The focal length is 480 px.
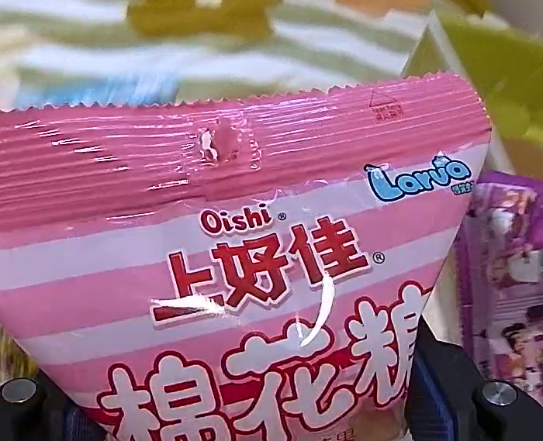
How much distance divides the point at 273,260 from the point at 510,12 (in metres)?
1.438

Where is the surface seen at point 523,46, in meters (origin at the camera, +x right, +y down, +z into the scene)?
(0.252, -0.167, 0.403)

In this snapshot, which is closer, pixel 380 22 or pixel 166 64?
pixel 166 64

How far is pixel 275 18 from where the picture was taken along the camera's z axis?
773mm

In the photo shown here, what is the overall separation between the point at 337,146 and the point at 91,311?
0.178 ft

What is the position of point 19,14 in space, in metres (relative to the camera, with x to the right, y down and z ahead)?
(-0.406, -0.324, 0.635)

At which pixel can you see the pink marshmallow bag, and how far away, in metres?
(216, 263), 0.079 metres

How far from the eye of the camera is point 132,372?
0.075 metres

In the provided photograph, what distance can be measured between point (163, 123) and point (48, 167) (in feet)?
0.072

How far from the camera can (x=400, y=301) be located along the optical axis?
89 mm

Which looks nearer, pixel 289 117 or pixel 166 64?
pixel 289 117

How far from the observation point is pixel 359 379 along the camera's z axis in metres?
0.089

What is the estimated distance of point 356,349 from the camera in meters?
0.087

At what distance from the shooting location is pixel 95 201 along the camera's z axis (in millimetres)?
75

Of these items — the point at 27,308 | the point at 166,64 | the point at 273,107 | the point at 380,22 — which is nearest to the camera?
the point at 27,308

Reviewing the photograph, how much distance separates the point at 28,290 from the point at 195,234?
0.098 feet

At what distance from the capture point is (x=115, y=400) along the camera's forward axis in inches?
2.97

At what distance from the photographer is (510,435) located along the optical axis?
0.066 meters
